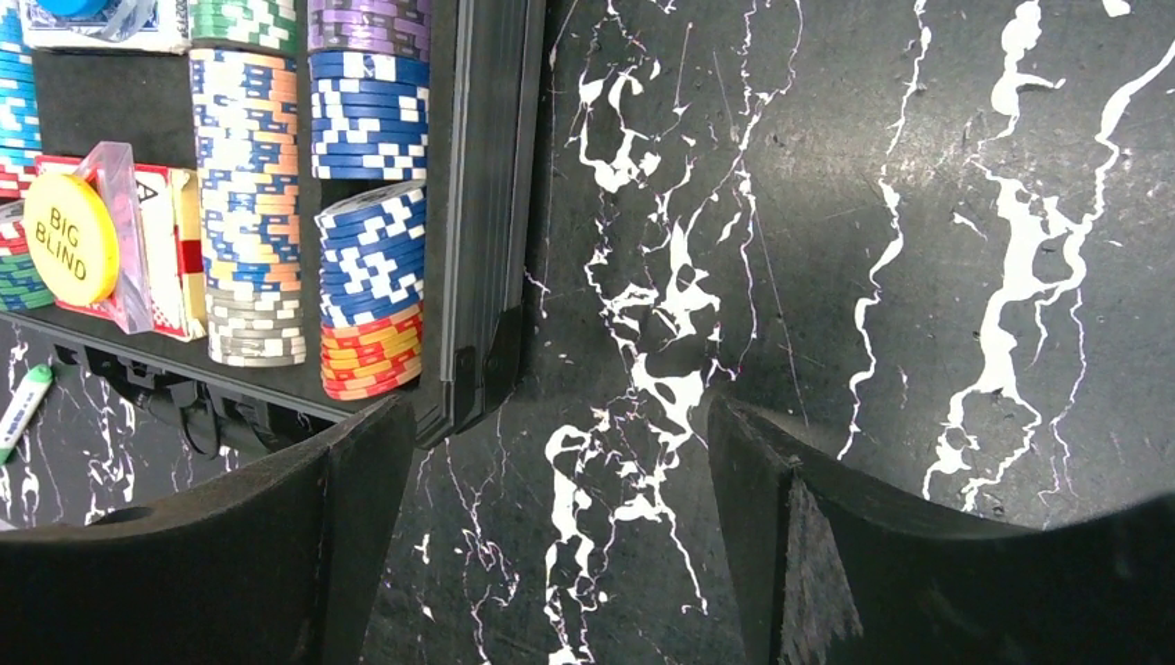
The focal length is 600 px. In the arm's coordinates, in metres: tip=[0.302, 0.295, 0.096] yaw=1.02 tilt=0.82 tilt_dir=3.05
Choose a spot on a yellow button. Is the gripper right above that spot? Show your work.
Yellow button: at (71, 234)
Going straight down, the gripper lands at: (658, 355)
Error right in the picture ≈ -0.203 m
Error up in the picture ≈ 0.046 m
Picture right, in the arm's axes = (cos(yaw), sin(yaw)) = (cos(1.02), sin(1.02)) = (0.523, 0.852)
Picture up, in the arm's axes = (-sin(yaw), cos(yaw)) = (-0.852, 0.523)
Move = error right × picture right + error up × picture up = -0.203 × (0.523, 0.852) + 0.046 × (-0.852, 0.523) = (-0.145, -0.149) m
Goal = tip + move = (0.302, 0.295) + (-0.145, -0.149) = (0.157, 0.146) m
Distance to move = √((-0.145)² + (-0.149)²) = 0.208 m
Lined up (within 0.02 m)? 0.208 ≥ 0.02, so no
